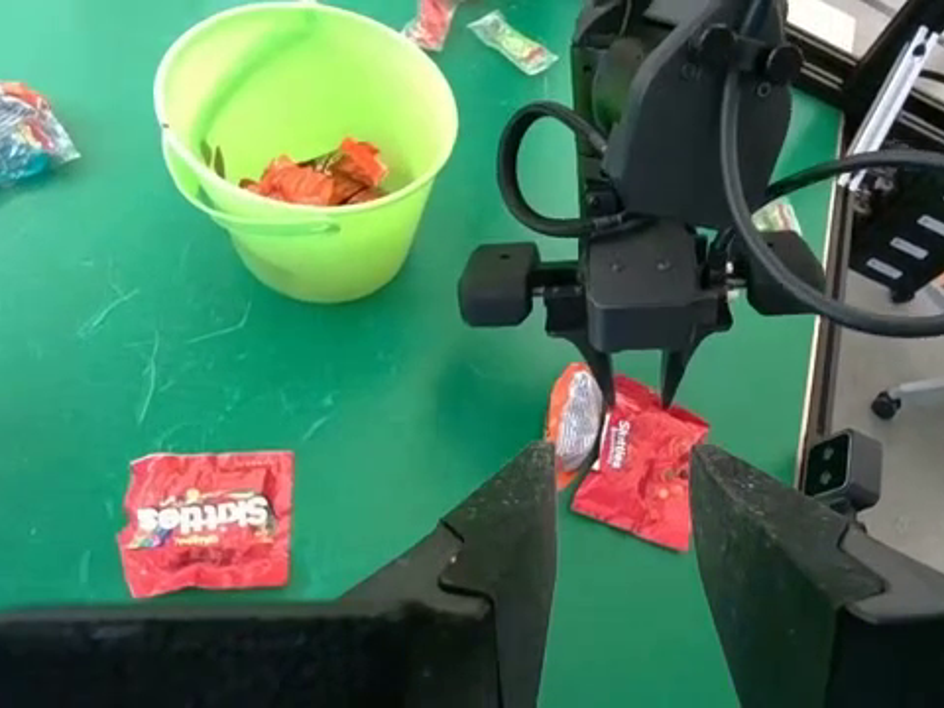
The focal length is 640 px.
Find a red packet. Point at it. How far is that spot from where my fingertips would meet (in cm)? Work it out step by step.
Where the fingertips would meet: pixel (627, 471), depth ≈ 11.0 cm
Red packet: pixel (205, 533), depth ≈ 32.0 cm
Forward = object depth - fingertip depth = 32.0 - 11.0 = 21.0 cm
Right of the fingertips ≈ -19.3 cm
Down from the fingertips ≈ 6.9 cm
Distance = √(forward² + right² + down²) = √(21.0² + (-19.3)² + 6.9²) = 29.3 cm
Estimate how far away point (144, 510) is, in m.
0.32
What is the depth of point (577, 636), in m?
0.36
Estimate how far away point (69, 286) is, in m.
0.36
